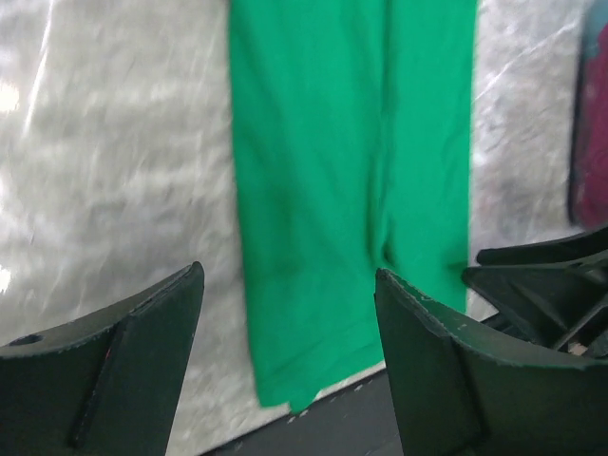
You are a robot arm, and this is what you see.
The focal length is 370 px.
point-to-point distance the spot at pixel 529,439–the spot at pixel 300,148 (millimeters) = 199
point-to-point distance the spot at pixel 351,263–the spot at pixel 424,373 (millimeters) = 179
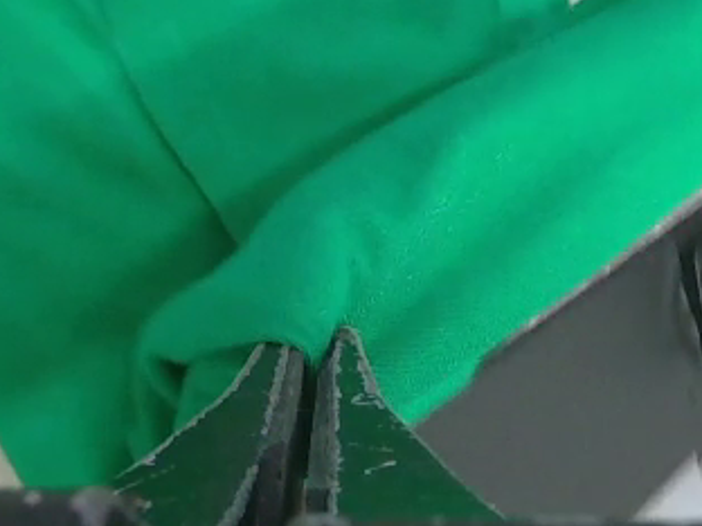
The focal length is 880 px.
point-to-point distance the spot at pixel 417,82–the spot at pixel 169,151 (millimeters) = 90
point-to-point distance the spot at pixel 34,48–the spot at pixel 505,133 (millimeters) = 121
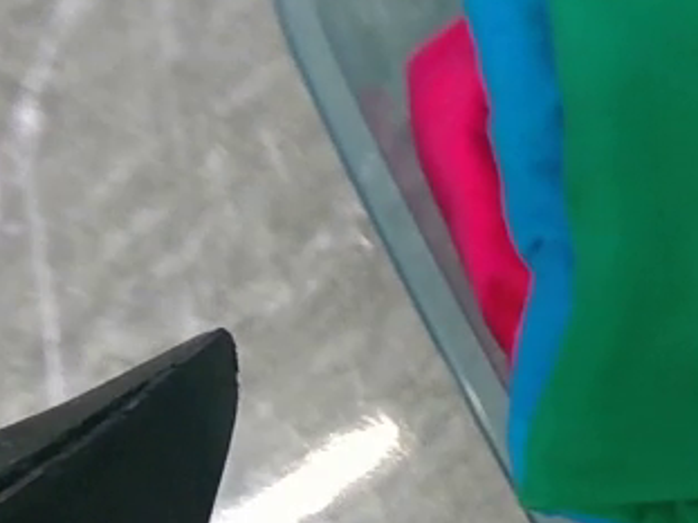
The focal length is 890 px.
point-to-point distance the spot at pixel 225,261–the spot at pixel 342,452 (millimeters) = 100
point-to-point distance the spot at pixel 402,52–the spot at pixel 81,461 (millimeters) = 320
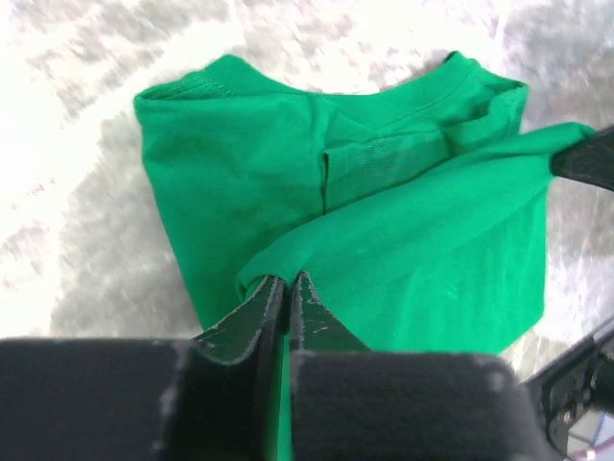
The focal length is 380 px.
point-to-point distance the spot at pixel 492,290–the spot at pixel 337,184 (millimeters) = 163
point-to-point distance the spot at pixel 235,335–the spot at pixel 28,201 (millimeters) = 120
